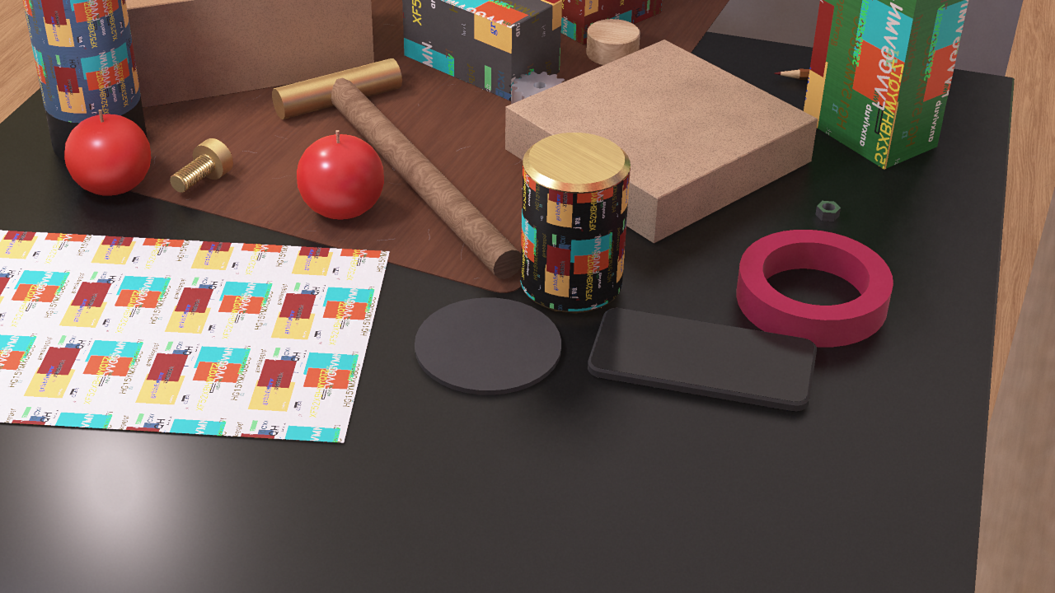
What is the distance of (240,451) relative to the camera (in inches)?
37.73

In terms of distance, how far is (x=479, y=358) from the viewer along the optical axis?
1030mm

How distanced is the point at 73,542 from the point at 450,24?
0.602 meters

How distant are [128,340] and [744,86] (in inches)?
21.40

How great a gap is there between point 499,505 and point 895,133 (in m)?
0.502

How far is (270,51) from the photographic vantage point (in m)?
1.302

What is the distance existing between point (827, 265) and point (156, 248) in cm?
50.0

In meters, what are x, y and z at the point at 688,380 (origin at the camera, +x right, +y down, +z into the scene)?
(0.108, 0.056, 1.008)

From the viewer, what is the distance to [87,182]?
115.6cm

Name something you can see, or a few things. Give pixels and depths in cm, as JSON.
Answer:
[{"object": "bolt", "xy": [203, 165], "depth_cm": 118.5}]

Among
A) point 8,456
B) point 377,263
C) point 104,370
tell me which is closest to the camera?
point 8,456

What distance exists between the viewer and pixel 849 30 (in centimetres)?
121.3

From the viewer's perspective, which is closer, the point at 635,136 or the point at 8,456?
the point at 8,456

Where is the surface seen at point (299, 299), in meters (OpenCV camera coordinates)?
(-0.163, 0.002, 1.083)

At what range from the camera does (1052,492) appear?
106.6cm

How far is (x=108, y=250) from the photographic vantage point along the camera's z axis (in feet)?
3.693

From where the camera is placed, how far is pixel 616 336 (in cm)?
104.5

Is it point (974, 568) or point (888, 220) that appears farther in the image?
point (888, 220)
